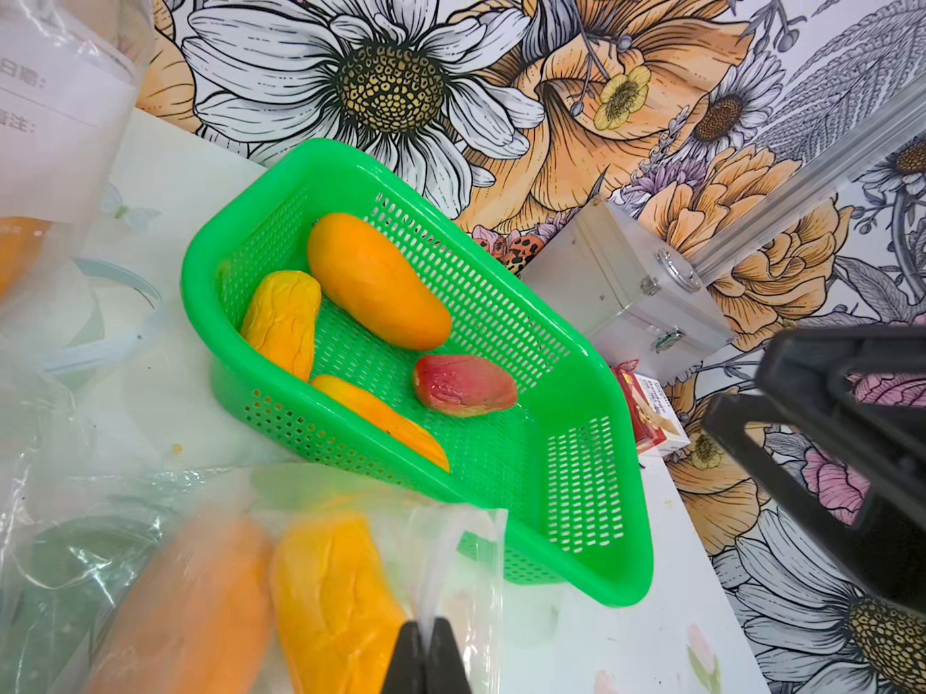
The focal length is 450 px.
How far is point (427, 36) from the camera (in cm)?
40.8
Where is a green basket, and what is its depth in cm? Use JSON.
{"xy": [545, 459], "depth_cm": 48.6}
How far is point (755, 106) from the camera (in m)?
0.544
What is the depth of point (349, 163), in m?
0.372
